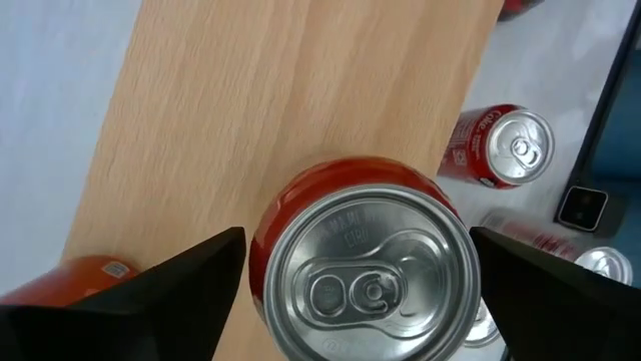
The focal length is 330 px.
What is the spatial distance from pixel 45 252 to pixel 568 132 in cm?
56.9

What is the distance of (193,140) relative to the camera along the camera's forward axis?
0.618 ft

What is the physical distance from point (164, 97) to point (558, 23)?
1.300ft

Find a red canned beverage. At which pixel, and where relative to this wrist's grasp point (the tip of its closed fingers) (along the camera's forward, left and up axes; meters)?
(366,271), offset (-0.018, -0.002, -0.006)

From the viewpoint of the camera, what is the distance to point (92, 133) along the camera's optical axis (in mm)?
318

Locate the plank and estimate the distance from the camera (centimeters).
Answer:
(250, 100), 18.9 centimeters

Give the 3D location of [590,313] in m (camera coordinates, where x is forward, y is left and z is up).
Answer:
(0.061, -0.050, -0.025)

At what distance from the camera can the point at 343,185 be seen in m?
0.091

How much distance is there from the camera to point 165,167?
189 mm

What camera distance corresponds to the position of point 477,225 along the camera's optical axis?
1.185 feet

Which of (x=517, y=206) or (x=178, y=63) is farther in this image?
(x=517, y=206)

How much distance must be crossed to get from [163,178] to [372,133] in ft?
0.417

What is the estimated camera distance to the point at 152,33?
0.586 feet

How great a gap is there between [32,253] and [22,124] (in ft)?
0.422

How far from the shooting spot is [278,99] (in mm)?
191

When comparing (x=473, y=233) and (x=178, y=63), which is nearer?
(x=473, y=233)

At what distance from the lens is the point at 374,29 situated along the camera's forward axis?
192 mm

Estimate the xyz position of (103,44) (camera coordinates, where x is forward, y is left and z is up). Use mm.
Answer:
(309, 212, 134)

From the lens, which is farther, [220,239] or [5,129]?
[5,129]
